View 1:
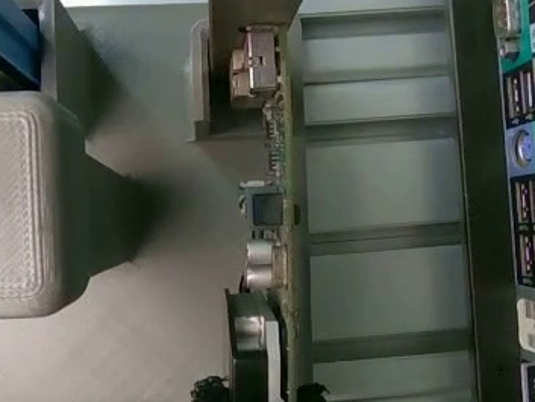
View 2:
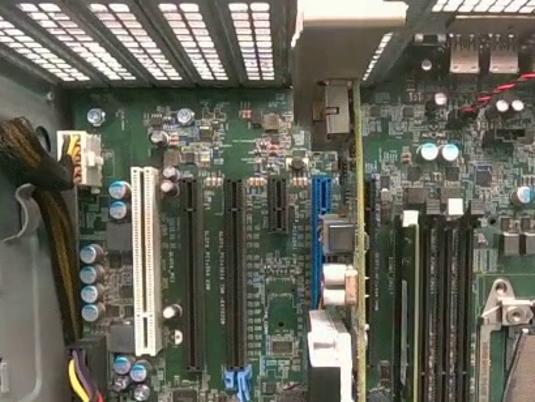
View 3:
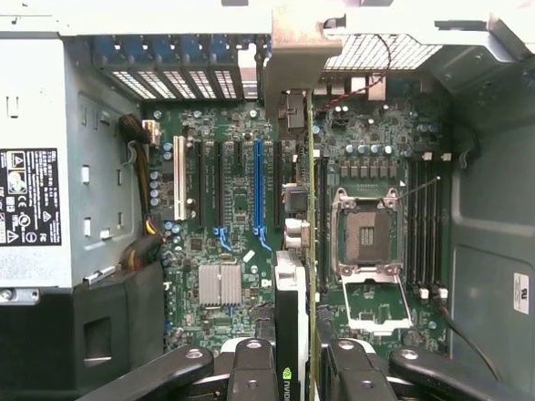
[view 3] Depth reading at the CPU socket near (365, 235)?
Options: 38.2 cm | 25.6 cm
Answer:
38.2 cm
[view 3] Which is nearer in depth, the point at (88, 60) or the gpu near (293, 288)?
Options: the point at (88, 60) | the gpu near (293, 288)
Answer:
the gpu near (293, 288)
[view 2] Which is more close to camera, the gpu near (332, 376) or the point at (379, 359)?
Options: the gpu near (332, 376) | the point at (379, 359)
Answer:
the gpu near (332, 376)
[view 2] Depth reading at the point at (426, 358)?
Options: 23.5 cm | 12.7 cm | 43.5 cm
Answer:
23.5 cm
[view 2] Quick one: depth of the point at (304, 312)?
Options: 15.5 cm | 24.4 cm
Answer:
24.4 cm
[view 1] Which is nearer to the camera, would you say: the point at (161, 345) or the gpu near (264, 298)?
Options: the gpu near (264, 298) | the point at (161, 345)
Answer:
the gpu near (264, 298)
